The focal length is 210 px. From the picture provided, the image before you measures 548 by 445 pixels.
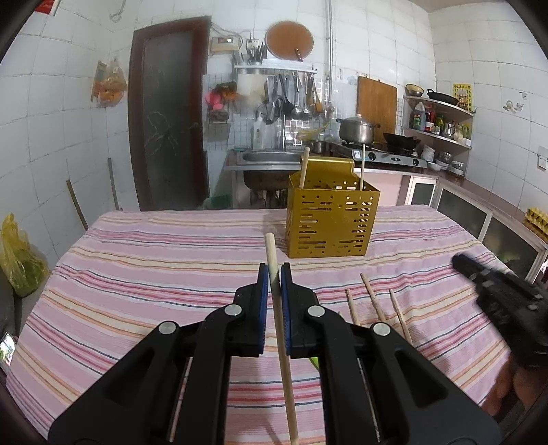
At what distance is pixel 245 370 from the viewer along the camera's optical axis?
0.595 ft

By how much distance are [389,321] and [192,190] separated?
1.649 meters

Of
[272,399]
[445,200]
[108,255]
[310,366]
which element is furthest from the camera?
[445,200]

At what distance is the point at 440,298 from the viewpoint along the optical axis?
25.3 centimetres

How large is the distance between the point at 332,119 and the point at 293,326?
1683 mm

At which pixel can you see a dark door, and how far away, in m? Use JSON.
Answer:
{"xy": [167, 130], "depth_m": 1.377}

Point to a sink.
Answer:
[270,157]

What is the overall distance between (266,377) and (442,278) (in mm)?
347

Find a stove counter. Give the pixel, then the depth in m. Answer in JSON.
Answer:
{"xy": [387, 157], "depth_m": 1.193}

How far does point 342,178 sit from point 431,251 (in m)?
0.266

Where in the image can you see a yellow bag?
(17, 259)

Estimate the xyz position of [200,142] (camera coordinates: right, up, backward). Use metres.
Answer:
(-0.549, 0.571, -1.457)

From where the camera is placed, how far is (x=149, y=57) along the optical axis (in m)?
1.061

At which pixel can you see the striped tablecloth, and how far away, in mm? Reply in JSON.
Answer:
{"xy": [153, 273], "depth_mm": 300}

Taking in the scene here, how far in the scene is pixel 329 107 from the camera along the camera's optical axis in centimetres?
142.7

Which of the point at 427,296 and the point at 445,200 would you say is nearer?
the point at 427,296

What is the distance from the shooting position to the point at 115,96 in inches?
42.66

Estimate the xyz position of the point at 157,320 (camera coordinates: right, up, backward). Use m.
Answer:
(-0.152, -0.134, -0.223)

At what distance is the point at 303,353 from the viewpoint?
6.3 centimetres

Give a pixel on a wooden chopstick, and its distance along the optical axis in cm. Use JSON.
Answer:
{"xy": [270, 250], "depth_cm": 13.2}

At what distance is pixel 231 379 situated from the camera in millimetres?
170

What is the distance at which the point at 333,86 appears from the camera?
4.528 feet

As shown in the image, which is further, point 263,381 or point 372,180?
point 372,180
